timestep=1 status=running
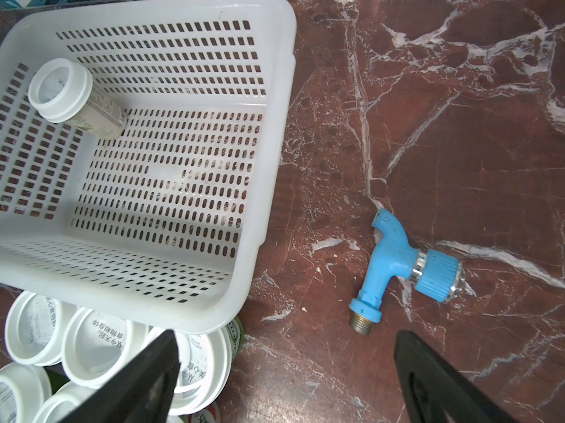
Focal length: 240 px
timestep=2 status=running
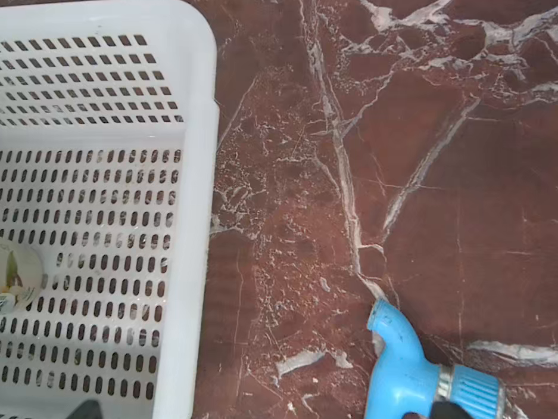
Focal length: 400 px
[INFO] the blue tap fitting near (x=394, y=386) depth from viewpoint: 23.8 centimetres
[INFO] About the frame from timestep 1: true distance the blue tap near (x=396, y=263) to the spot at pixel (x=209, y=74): 27.9 centimetres
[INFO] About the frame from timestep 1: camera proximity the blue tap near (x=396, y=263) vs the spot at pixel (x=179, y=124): the blue tap near (x=396, y=263)
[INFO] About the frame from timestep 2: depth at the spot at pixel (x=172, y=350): 17.9 centimetres
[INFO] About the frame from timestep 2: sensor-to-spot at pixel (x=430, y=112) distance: 29.6 centimetres
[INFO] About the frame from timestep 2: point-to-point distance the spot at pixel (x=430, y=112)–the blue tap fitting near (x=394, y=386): 17.7 centimetres
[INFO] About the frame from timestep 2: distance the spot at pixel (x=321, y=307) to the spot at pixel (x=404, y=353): 5.9 centimetres
